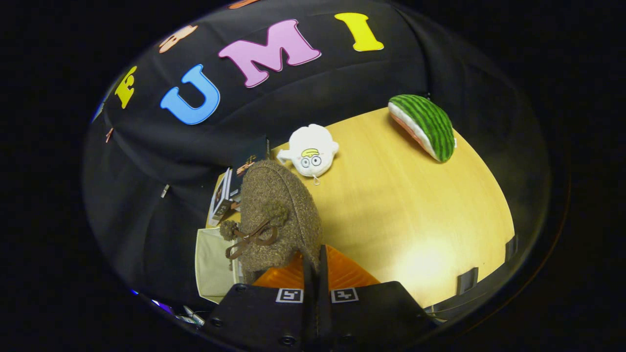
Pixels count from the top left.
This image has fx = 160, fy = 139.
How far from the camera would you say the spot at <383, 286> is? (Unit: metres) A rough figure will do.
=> ~0.06 metres
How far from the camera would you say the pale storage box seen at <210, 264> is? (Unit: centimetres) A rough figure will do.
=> ~33 centimetres
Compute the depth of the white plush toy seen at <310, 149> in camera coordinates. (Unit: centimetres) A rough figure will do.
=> ~47 centimetres
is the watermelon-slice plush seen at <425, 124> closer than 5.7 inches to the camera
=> no
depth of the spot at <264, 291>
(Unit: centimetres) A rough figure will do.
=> ~6 centimetres
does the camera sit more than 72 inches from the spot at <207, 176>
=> no
